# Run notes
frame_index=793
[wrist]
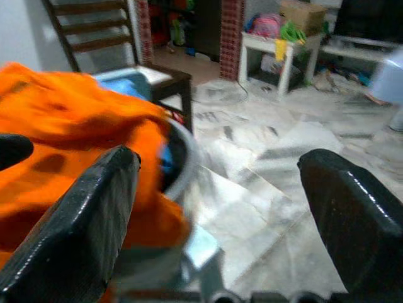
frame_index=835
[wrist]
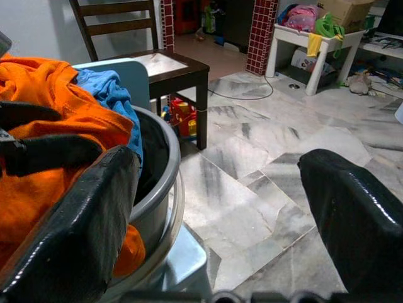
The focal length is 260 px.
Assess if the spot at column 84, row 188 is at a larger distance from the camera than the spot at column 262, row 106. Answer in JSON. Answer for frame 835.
{"estimate": false}

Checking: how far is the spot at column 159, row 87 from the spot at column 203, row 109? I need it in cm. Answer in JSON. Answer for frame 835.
{"estimate_cm": 26.6}

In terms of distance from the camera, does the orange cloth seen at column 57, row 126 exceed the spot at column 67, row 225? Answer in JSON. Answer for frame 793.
{"estimate": true}

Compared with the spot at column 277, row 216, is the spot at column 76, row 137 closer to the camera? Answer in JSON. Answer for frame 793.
{"estimate": true}

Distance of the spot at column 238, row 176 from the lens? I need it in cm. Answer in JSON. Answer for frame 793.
{"estimate_cm": 122.4}

